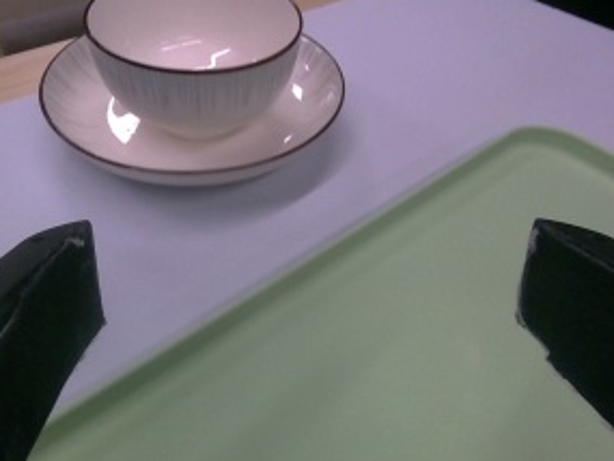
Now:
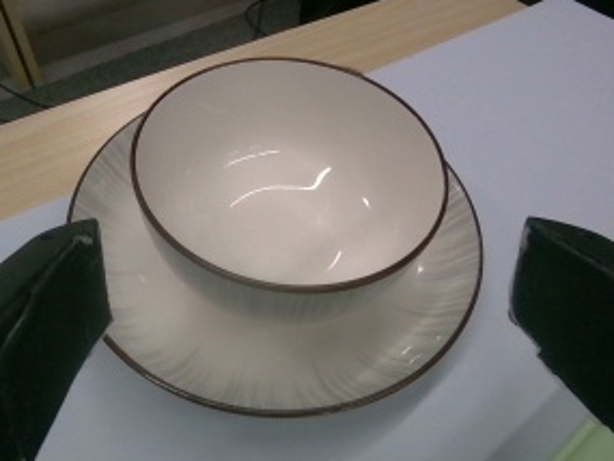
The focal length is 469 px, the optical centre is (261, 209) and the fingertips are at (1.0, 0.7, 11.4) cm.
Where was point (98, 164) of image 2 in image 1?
[62, 57]
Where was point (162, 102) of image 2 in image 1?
out of view
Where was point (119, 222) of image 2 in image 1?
[81, 98]
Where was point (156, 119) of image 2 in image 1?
[102, 4]
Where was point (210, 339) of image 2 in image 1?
[157, 153]
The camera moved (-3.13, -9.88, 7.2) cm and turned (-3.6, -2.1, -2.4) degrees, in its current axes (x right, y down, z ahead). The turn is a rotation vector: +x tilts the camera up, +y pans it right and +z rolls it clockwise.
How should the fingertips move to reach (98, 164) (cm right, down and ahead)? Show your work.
Match in image 1: (62, 57)
Lens distortion: small
With the camera's turn undone = (62, 57) rotated by (3.6, 2.1, 2.4) degrees = (85, 18)
Disparity in y = 18 − 164 = -146 px
Pixels from centre = 18 − 209 = -191 px
Depth = (focal length × move down − pixels from centre × move ahead) ÷ disparity = (469 × (-9.88) − (-191) × 7.2) ÷ (-146) = (-4633.72 − (-1375.2)) ÷ (-146) = -3258.52 ÷ (-146) = 22.3 cm
Right of the camera = (x − centre x) × depth ÷ focal length = (98 − 261) × 22.3 ÷ 469 = -7.8 cm
Down from the camera = (y − centre y) × depth ÷ focal length = (164 − 209) × 22.3 ÷ 469 = -2.1 cm
From the fingertips = (right, down, depth) − fingertips = (-7.8, -2.1, 22.3) − (1.0, 0.7, 11.4) = (-8.8, -2.8, 10.9) cm
Between the fingers? no
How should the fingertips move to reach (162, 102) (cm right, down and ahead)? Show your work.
Match in image 1: out of view, so can't triangulate
Estimated depth ≈ 18.4 cm
Right of the camera = (x − centre x) × depth ÷ focal length = (162 − 261) × 18.4 ÷ 469 = -3.9 cm
Down from the camera = (y − centre y) × depth ÷ focal length = (102 − 209) × 18.4 ÷ 469 = -4.2 cm
From the fingertips = (right, down, depth) − fingertips = (-3.9, -4.2, 18.4) − (1.0, 0.7, 11.4) = (-4.9, -4.9, 7.0) cm
Between the fingers? no
